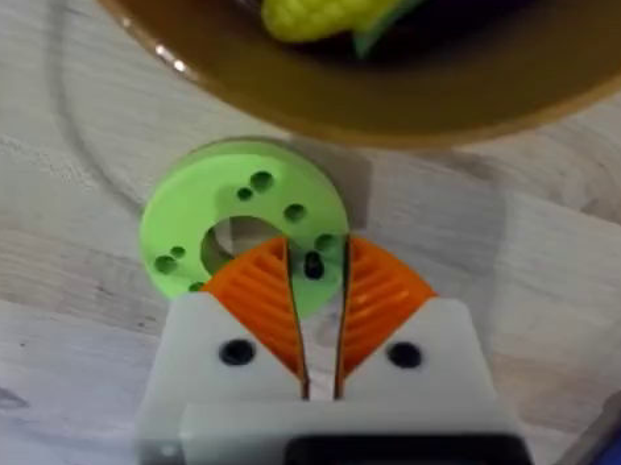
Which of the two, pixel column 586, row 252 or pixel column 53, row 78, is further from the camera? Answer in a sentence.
Looking at pixel column 586, row 252 and pixel column 53, row 78, the one further back is pixel column 586, row 252.
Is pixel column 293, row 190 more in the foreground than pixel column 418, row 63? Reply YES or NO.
NO
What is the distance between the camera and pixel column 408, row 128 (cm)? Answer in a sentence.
The distance between the camera and pixel column 408, row 128 comes out to 9.4 cm.
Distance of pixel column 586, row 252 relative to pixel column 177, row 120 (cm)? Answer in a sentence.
The Euclidean distance from pixel column 177, row 120 to pixel column 586, row 252 measures 19.6 cm.
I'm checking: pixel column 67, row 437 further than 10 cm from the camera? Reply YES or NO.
YES
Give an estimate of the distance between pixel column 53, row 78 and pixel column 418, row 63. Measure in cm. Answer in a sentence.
The segment joining pixel column 53, row 78 and pixel column 418, row 63 has a length of 13.9 cm.
